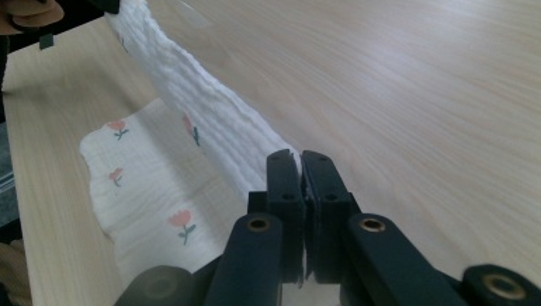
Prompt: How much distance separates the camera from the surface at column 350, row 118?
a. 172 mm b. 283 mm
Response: b

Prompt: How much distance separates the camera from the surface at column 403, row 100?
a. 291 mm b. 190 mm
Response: a

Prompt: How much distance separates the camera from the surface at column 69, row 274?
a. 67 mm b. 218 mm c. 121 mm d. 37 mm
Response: b

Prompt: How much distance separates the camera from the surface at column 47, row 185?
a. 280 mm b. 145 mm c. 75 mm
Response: a

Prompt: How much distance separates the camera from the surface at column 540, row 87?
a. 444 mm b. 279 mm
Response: b

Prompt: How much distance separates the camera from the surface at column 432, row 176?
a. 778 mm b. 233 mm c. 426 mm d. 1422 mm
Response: b

